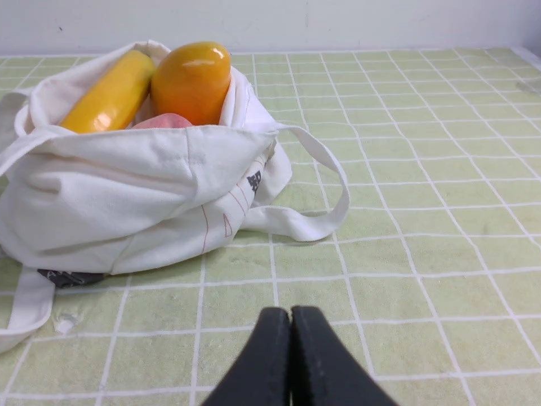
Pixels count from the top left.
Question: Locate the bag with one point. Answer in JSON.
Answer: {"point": [128, 192]}

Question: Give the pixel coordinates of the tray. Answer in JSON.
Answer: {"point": null}

